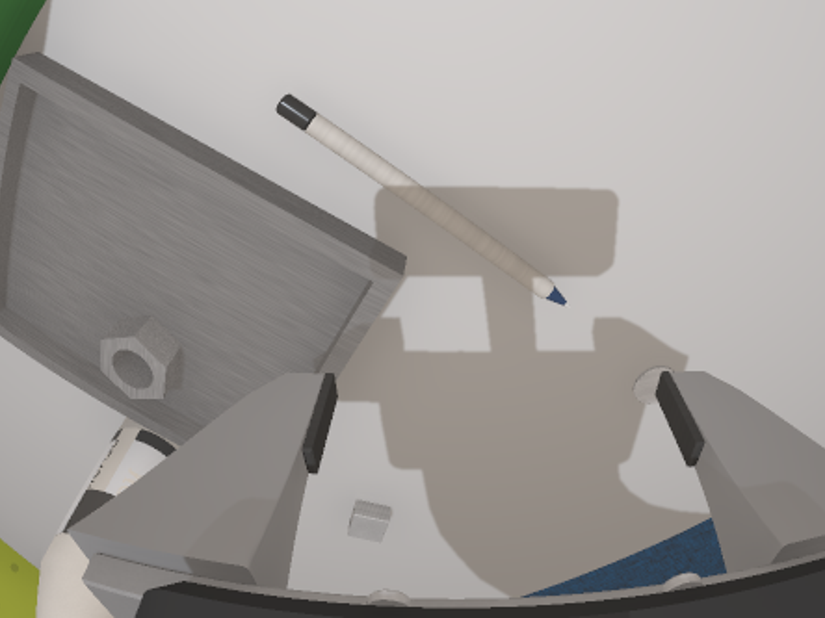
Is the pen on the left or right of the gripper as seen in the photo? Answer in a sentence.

In this image, the pen sits on the gripper's left.

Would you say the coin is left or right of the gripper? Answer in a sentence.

Measured against the claw, the coin lies right.

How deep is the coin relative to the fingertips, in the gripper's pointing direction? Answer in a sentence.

Only counting the approach direction, the coin is forward of the fingertip plane by 8.7 centimeters.

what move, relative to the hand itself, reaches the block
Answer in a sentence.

The TCP reaches the block after a tool-frame translation of 5.4 centimeters to the left, 15.4 centimeters down and 7.9 centimeters forward.

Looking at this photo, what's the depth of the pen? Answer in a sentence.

The scene depth at the pen is 17.3 centimeters.

